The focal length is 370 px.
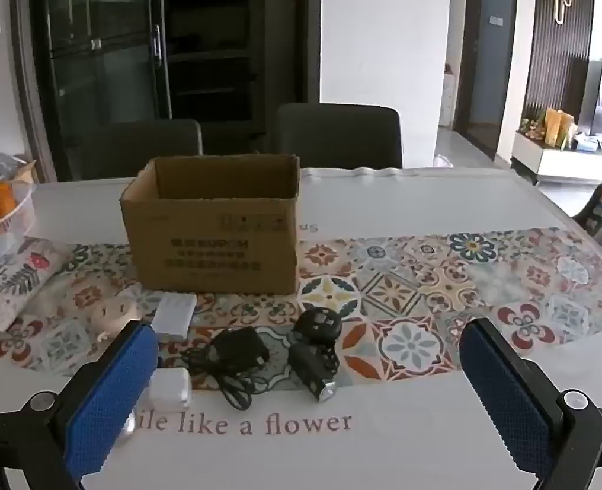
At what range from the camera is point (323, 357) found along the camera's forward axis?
40.3 centimetres

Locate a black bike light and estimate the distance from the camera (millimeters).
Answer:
(315, 358), 392 millimeters

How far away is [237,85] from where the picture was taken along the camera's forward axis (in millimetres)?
1751

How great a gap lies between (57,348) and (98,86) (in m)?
1.638

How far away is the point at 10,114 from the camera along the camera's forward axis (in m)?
1.425

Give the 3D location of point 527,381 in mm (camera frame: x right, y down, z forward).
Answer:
(55, 35, 73)

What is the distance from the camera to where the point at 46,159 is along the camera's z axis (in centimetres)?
165.1

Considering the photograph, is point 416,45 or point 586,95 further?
point 586,95

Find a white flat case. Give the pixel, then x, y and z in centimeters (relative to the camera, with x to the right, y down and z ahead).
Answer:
[175,314], at (-16.6, 9.3, 45.8)

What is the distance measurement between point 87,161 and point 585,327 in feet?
3.862

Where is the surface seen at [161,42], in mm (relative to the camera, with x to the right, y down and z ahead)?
(-665, -938, 1437)

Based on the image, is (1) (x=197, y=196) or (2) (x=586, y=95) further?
(2) (x=586, y=95)

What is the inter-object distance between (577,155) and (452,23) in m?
1.899

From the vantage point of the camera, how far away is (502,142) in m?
2.747

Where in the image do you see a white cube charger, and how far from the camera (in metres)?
(173,390), 0.348 metres

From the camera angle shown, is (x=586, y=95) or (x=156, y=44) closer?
(x=156, y=44)

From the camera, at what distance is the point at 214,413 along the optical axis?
0.358 m

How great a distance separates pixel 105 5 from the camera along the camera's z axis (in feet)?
4.268

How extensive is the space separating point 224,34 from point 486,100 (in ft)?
9.353

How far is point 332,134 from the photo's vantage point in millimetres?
1004

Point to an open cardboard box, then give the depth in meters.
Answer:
(213, 223), 0.442 meters
